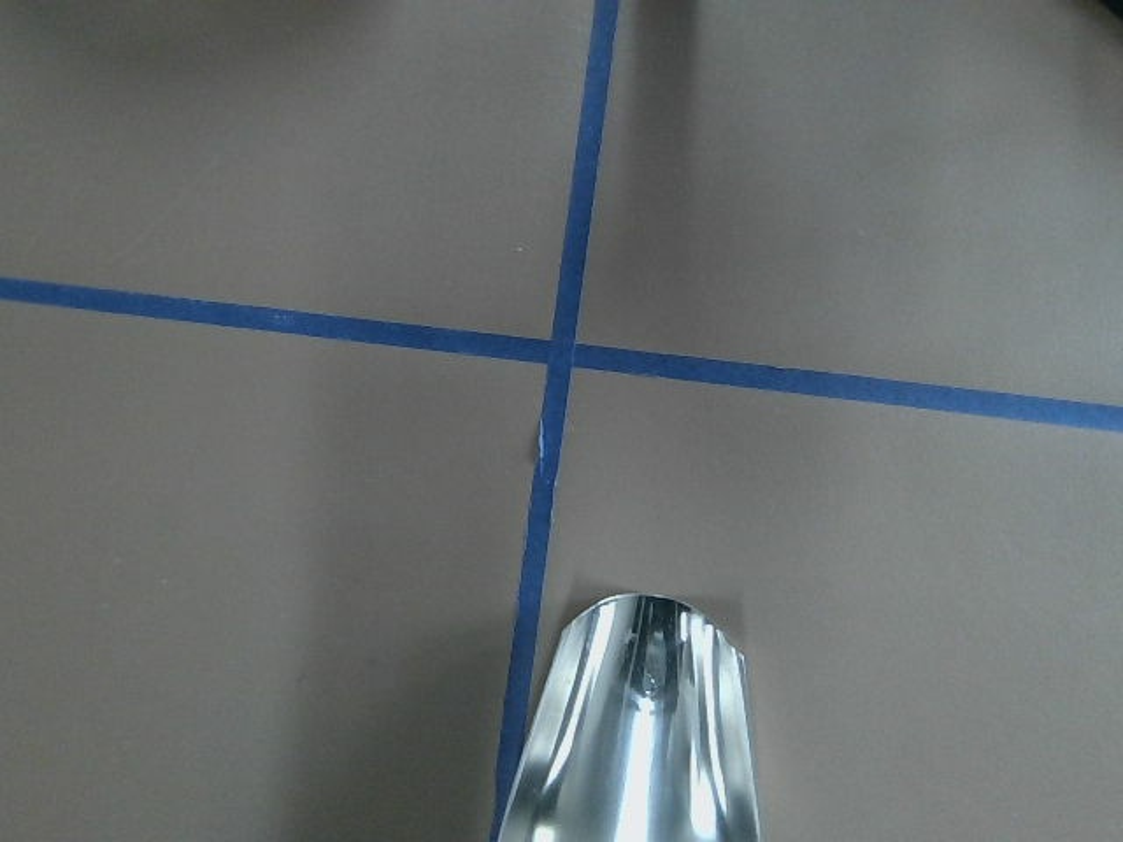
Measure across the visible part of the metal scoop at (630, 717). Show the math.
True size: about 8.3 cm
Opposite edges: (534, 717), (748, 717)
Apparent size = 748 - 534 = 214 px
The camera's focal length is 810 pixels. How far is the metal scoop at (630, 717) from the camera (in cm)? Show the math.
Distance from the camera = focal length * true size / apparent size = 810 * 8.3 / 214 = 31.4 cm
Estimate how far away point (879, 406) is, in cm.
32.6
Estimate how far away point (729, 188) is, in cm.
33.3
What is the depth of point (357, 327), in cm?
34.5
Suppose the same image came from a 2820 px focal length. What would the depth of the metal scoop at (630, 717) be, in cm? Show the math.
Distance from the camera = focal length * true size / apparent size = 2820 * 8.3 / 214 = 109.4 cm
